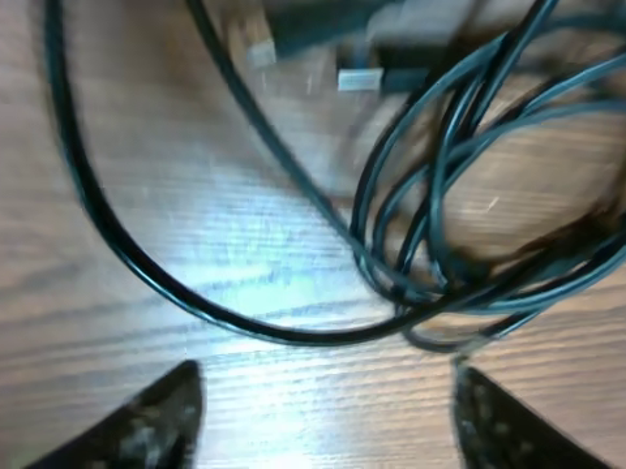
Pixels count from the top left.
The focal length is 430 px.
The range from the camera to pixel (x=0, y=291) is 15.6 cm.
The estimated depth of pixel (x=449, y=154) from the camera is 11.9 cm.
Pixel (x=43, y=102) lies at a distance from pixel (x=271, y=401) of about 14.9 cm.
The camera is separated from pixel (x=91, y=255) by 15.1 cm.
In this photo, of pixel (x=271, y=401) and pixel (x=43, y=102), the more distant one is pixel (x=271, y=401).
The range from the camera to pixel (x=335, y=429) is 21.2 cm.
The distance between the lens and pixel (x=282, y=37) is 10.8 cm.
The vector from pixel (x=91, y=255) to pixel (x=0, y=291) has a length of 3.7 cm.
